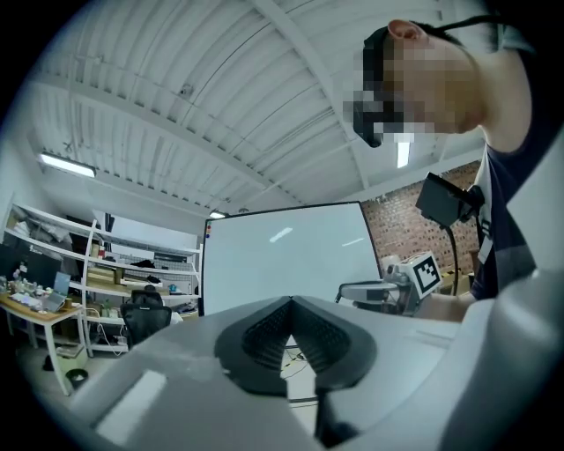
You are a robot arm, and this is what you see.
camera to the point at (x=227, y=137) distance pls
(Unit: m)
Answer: About 1.407 m.
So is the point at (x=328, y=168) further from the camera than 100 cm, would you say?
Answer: yes
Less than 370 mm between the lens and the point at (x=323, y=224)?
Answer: no
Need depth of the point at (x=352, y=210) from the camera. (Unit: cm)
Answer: That's 89.2 cm.
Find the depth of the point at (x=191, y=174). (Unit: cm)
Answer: Estimated at 181.2 cm.
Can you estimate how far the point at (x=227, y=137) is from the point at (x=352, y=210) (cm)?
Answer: The distance is about 164.3 cm.
